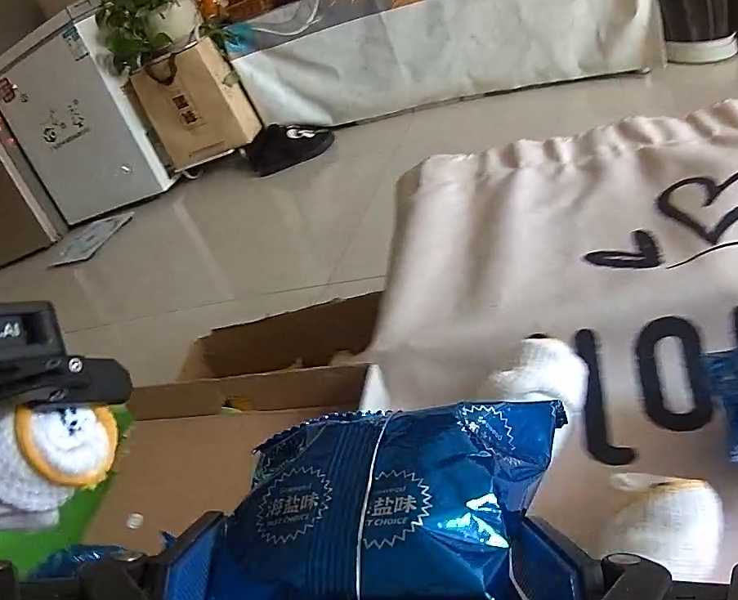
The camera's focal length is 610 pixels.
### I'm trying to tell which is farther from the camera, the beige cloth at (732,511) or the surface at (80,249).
the surface at (80,249)

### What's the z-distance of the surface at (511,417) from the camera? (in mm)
125 mm

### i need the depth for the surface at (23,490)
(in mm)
172 mm

